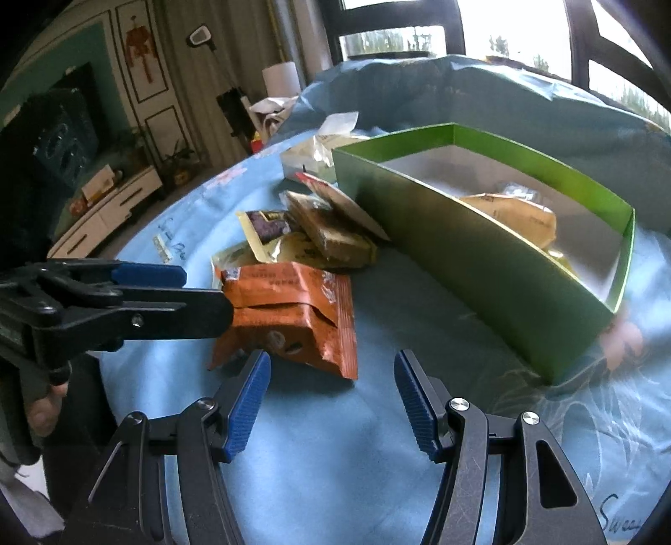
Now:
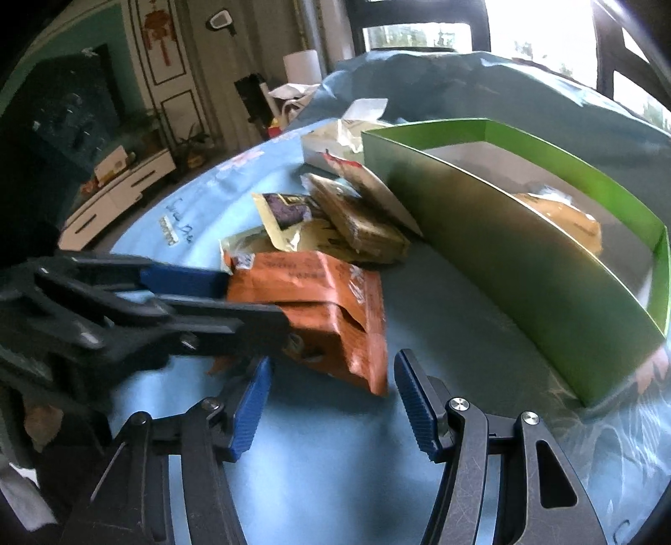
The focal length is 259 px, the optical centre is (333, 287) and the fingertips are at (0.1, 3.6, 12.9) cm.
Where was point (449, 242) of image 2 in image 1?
[415, 246]
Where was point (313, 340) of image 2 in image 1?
[291, 335]
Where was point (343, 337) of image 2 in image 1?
[315, 331]
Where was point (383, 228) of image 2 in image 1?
[352, 237]
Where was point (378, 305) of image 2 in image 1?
[348, 304]
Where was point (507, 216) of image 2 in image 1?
[465, 223]
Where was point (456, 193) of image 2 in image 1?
[417, 203]
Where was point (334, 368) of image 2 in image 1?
[310, 357]
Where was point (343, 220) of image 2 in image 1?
[315, 232]
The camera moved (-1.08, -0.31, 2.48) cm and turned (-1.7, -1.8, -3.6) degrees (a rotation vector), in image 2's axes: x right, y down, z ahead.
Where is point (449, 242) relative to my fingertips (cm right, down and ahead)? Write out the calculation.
In image 1: (415, 246)
Lens distortion: too large to triangulate
Depth by eye ≈ 16.9 cm
Right of the camera ≈ 8.2 cm
Down from the camera ≈ -3.2 cm
Offset = (right, down, depth) − fingertips = (8.2, -3.2, 16.9) − (0.1, 3.6, 12.9) = (8.1, -6.8, 4.0) cm
Between the fingers? no
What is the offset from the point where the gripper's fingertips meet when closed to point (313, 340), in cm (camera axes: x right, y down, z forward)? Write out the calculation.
In image 1: (291, 335)
Lens distortion: small
Without the rotation = (291, 335) rotated by (1.7, 1.8, 3.6) degrees = (297, 324)
Parallax in x = 297 − 313 = -16 px
Pixels from centre = 297 − 333 = -36 px
Depth = (focal length × move right − pixels from centre × move ahead) ÷ parallax = (259 × (-1.08) − (-36) × 2.48) ÷ (-16) = (-279.72 − (-89.28)) ÷ (-16) = -190.44 ÷ (-16) = 11.9 cm
Right of the camera = (x − centre x) × depth ÷ focal length = (313 − 333) × 11.9 ÷ 259 = -0.9 cm
Down from the camera = (y − centre y) × depth ÷ focal length = (340 − 287) × 11.9 ÷ 259 = 2.4 cm
Offset = (right, down, depth) − fingertips = (-0.9, 2.4, 11.9) − (0.1, 3.6, 12.9) = (-1.0, -1.2, -1.0) cm
Between the fingers? maybe
